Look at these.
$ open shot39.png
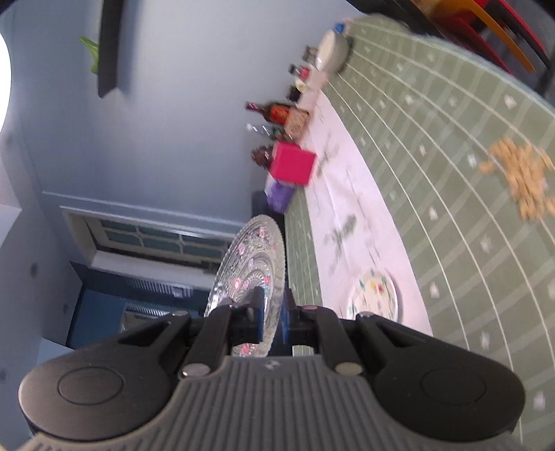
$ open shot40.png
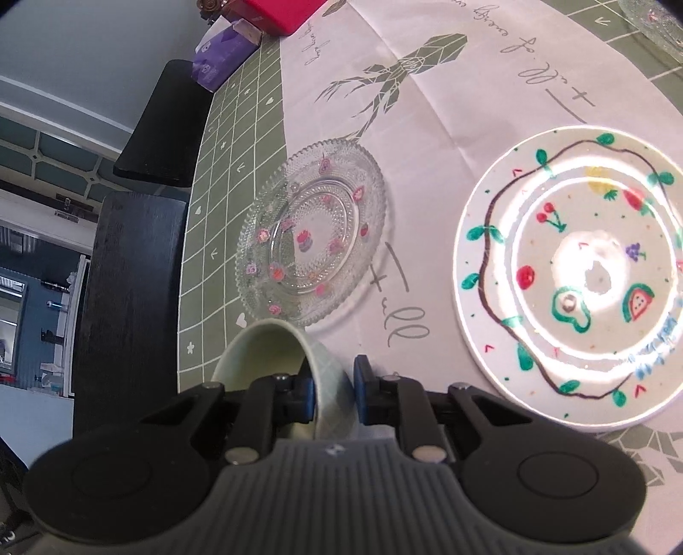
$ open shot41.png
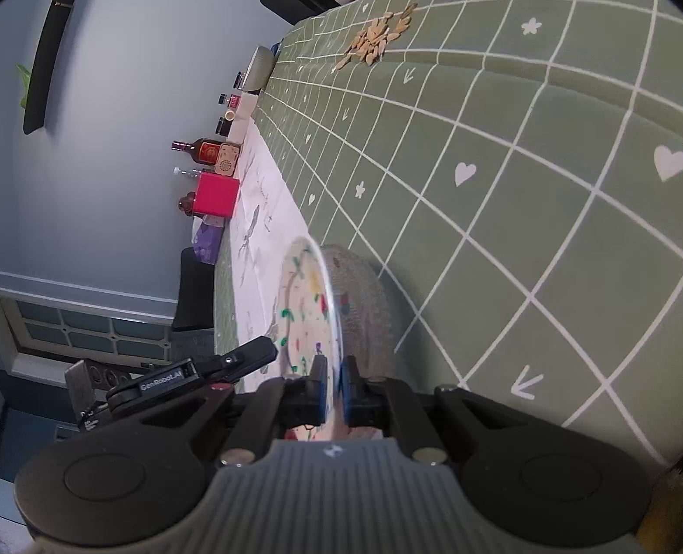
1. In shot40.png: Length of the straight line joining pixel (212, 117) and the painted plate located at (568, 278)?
58.3 cm.
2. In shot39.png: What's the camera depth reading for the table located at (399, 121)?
40.7 cm.
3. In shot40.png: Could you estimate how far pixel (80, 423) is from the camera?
25.9 cm.
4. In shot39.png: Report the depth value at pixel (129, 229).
184.2 cm.
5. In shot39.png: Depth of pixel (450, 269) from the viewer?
27.1 cm.
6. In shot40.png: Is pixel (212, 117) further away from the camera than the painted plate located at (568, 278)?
Yes.
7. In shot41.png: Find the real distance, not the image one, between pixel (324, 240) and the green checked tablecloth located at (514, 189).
19.1 cm.
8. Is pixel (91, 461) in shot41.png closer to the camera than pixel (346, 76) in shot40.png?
Yes.
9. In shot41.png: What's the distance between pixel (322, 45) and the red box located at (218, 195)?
56.0 cm.
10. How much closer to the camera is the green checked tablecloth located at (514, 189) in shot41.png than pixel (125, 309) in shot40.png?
23.5 cm.
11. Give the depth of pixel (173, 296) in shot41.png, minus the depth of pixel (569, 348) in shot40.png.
133.1 cm.
